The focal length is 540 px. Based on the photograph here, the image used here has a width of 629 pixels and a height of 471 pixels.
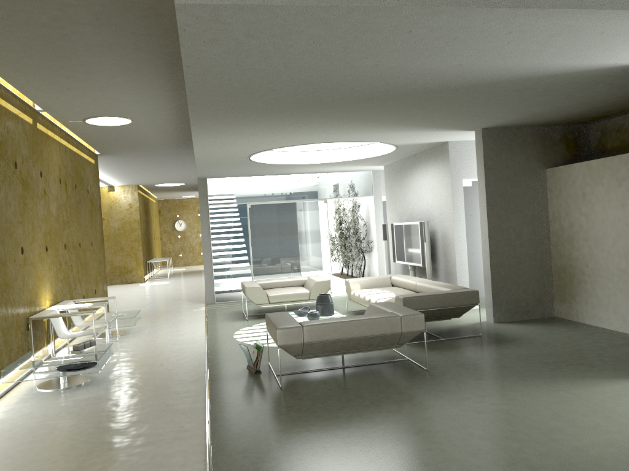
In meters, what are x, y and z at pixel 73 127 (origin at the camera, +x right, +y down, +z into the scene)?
(-3.75, -1.69, 8.48)

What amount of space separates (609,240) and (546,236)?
1.15 metres

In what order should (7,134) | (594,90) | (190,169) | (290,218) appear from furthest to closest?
(190,169) > (290,218) > (7,134) > (594,90)

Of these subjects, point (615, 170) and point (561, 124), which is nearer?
point (615, 170)

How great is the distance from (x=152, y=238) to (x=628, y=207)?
62.3 ft

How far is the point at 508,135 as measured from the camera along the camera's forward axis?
7578mm

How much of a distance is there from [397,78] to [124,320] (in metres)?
6.35

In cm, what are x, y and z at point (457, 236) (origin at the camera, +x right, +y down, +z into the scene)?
(224, 1, 856)

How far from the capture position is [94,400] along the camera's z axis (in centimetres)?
516

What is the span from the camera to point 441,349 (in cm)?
622

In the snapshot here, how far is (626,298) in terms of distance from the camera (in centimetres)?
638

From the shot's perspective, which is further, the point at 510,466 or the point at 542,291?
the point at 542,291

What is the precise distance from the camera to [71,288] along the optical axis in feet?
27.9

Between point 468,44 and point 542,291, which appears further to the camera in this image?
point 542,291

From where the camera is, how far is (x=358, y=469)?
333 centimetres

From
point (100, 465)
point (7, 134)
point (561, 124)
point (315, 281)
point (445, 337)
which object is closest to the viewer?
point (100, 465)

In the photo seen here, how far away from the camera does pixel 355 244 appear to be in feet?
42.2

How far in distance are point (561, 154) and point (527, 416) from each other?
4.90m

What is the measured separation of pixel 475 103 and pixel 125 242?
14833mm

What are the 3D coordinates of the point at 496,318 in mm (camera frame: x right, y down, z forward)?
(2525, 1154, 7553)

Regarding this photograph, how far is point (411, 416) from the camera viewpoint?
417 cm

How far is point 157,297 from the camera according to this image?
1365 cm

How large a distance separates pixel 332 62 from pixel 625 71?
2776 millimetres
